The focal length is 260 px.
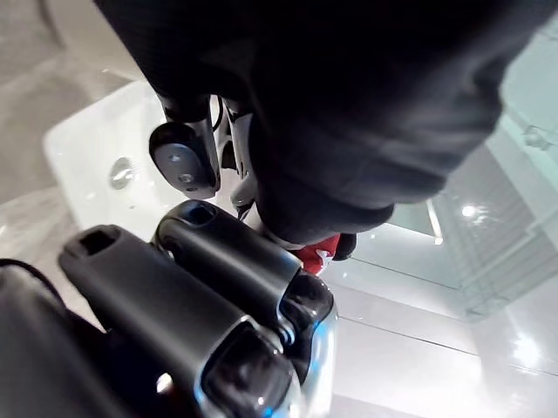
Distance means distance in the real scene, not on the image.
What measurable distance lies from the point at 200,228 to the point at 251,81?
0.043 m

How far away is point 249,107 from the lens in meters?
0.081

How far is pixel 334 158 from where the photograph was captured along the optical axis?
62 millimetres

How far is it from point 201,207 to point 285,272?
33mm

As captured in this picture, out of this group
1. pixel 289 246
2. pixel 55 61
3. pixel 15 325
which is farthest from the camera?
pixel 55 61

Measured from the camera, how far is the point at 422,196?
69mm

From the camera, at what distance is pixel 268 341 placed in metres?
0.067

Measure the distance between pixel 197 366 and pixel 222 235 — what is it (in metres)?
0.034

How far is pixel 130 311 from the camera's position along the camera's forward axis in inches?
2.52

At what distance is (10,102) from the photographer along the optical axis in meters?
0.137

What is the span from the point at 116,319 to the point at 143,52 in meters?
0.067

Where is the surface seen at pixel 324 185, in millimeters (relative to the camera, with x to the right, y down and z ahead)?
(10, -9, 70)

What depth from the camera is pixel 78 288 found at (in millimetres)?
70

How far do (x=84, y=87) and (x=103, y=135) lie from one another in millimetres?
49

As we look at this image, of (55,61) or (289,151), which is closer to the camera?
(289,151)

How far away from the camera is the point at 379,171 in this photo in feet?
0.210

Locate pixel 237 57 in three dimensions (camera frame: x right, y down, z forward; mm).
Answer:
(-12, -38, 61)

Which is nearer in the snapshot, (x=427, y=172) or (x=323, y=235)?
(x=427, y=172)

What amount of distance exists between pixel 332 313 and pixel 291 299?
0.051ft

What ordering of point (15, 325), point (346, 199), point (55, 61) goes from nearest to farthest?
1. point (15, 325)
2. point (346, 199)
3. point (55, 61)

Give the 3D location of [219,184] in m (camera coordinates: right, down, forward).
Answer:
(-0.032, -0.017, 0.125)

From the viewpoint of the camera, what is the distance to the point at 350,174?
65 millimetres
